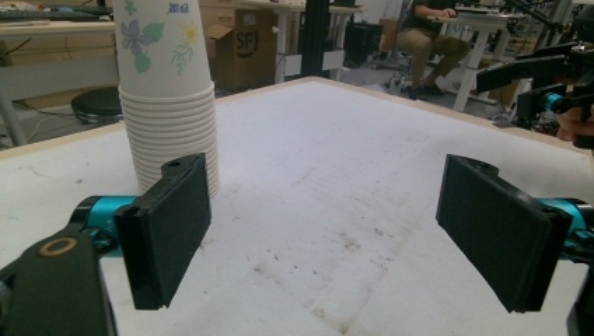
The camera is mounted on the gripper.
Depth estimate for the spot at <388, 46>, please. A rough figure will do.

Approximately 179 in.

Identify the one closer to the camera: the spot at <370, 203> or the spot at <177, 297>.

The spot at <177, 297>.

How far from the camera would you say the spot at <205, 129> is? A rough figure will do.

Approximately 10 in.

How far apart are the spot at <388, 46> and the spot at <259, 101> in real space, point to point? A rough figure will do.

Approximately 181 in.

